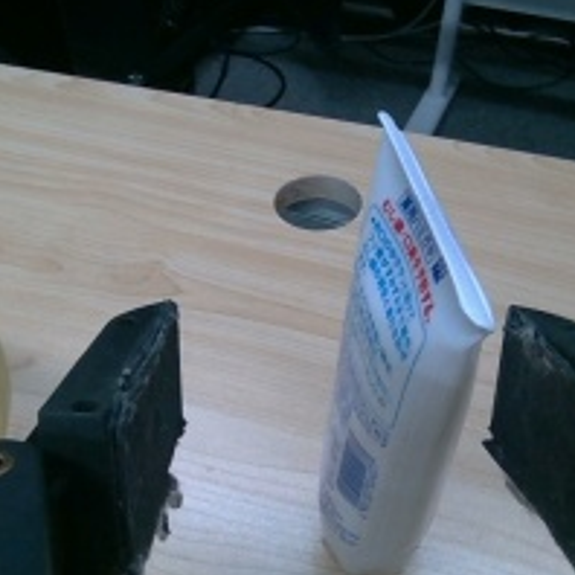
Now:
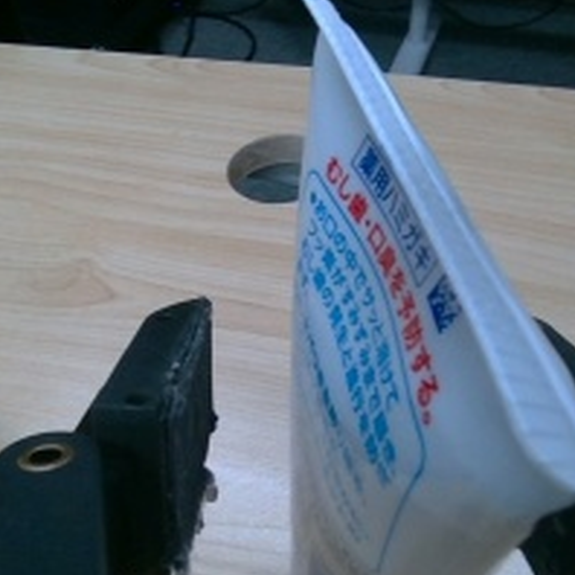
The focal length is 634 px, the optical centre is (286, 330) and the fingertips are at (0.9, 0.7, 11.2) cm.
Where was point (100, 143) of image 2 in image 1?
[169, 169]
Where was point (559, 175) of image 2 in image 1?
[541, 226]
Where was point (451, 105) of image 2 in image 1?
[460, 164]
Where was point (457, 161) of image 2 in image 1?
[460, 209]
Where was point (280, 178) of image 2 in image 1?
[316, 210]
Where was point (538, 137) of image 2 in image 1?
[528, 194]
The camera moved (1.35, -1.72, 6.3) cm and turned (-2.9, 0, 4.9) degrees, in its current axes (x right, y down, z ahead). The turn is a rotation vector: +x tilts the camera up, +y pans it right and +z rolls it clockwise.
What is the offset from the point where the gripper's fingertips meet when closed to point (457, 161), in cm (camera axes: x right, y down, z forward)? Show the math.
Match in image 1: (460, 209)
Lens distortion: small
Without the rotation = (460, 209) rotated by (2.9, 0, -4.9) degrees = (450, 161)
Parallax in x = 450 - 457 = -7 px, too small to triangulate
Depth ≈ 28.5 cm
Right of the camera = (x - centre x) × depth / focal length = (457 - 286) × 28.5 / 634 = 7.7 cm
Down from the camera = (y - centre y) × depth / focal length = (161 - 330) × 28.5 / 634 = -7.6 cm
From the fingertips = (right, down, depth) - fingertips = (7.7, -7.6, 28.5) - (0.9, 0.7, 11.2) = (6.8, -8.3, 17.3) cm
Between the fingers? no
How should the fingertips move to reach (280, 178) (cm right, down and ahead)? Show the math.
Match in image 1: (316, 210)
Lens distortion: small
Without the rotation = (316, 210) rotated by (2.9, 0, -4.9) degrees = (304, 174)
Parallax in x = 304 - 280 = 24 px
Pixels from centre = 304 - 286 = 18 px
Depth = (focal length × move right - pixels from centre × move ahead) / parallax = (634 × 1.35 - 18 × 6.3) / 24 = (855.9 - 113.4) / 24 = 742.5 / 24 = 30.9 cm
Right of the camera = (x - centre x) × depth / focal length = (280 - 286) × 30.9 / 634 = -0.3 cm
Down from the camera = (y - centre y) × depth / focal length = (178 - 330) × 30.9 / 634 = -7.4 cm
From the fingertips = (right, down, depth) - fingertips = (-0.3, -7.4, 30.9) - (0.9, 0.7, 11.2) = (-1.2, -8.1, 19.7) cm
Between the fingers? no
